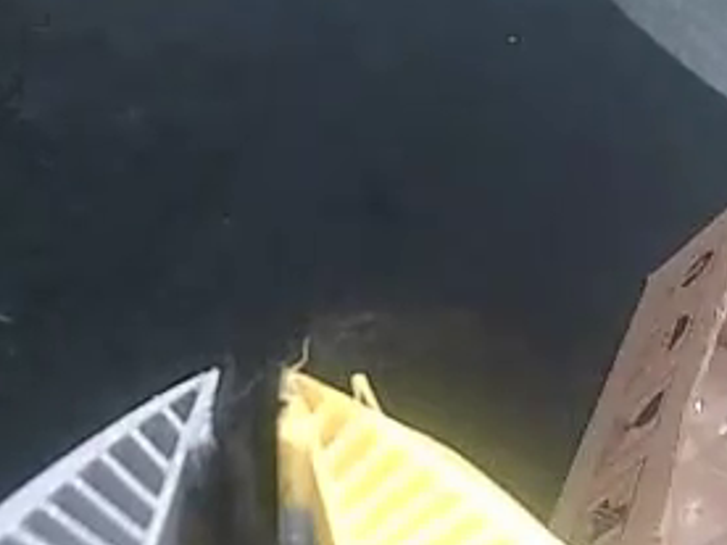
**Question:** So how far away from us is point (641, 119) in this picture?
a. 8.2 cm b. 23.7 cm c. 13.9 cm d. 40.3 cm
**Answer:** d

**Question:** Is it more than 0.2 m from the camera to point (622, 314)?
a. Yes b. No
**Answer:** a

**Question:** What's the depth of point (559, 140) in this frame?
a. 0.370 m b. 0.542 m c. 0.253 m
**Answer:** a

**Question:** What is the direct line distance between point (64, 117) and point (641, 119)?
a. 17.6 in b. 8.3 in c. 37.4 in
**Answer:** b

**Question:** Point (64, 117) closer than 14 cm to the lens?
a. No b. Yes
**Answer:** a

